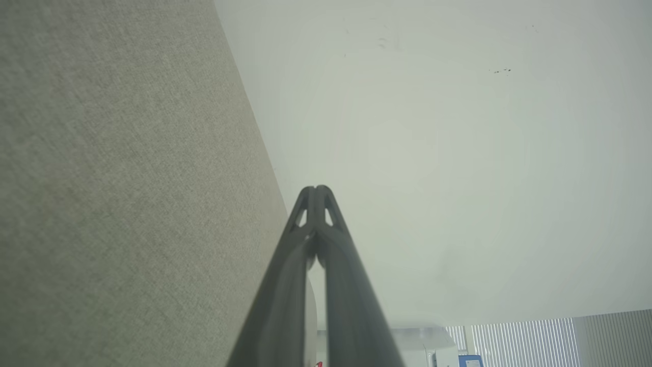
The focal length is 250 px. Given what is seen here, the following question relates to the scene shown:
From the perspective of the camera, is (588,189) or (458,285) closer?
(588,189)

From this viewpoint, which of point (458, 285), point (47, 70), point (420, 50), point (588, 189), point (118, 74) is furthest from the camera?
point (458, 285)

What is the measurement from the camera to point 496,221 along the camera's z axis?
78.4 cm

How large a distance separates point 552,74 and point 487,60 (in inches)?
6.33

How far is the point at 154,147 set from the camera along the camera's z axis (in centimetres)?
18.9

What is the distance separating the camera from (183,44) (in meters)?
0.243

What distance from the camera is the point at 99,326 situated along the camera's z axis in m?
0.135

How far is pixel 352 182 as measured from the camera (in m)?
0.713

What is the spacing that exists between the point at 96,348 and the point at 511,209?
3.090 ft

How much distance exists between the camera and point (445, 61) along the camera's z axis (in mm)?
538

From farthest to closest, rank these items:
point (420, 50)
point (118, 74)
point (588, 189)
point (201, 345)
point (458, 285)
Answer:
point (458, 285), point (588, 189), point (420, 50), point (201, 345), point (118, 74)

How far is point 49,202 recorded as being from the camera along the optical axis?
0.119 metres

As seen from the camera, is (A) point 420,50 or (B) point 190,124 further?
(A) point 420,50

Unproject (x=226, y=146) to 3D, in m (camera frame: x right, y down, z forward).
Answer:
(-0.114, -0.032, 0.296)

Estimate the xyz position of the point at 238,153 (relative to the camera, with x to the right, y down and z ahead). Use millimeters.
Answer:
(-110, -25, 322)

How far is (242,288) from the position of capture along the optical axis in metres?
0.283

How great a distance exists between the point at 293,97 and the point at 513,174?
0.636 metres

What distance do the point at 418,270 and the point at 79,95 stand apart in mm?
1001

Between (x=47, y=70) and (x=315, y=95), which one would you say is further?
(x=315, y=95)

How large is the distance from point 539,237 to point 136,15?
3.632 feet

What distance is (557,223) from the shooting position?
76.8 centimetres

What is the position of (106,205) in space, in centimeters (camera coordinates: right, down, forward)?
(-13.0, 1.9, 14.7)

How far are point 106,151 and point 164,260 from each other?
8.5cm
